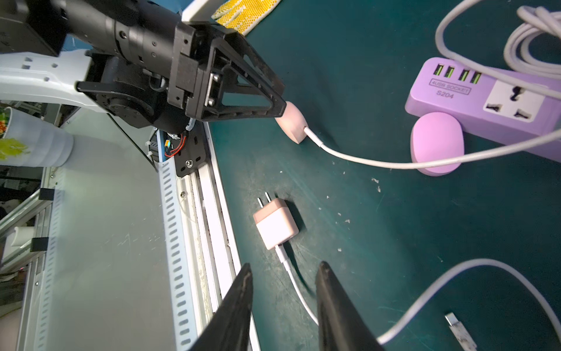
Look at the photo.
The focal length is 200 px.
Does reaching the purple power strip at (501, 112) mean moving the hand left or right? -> right
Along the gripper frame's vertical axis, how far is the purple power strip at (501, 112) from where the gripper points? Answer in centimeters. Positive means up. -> 4.7
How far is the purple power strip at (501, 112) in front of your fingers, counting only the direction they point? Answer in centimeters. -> 11.6
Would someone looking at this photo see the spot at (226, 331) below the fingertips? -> yes
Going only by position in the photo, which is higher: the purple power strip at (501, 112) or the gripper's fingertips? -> the purple power strip at (501, 112)
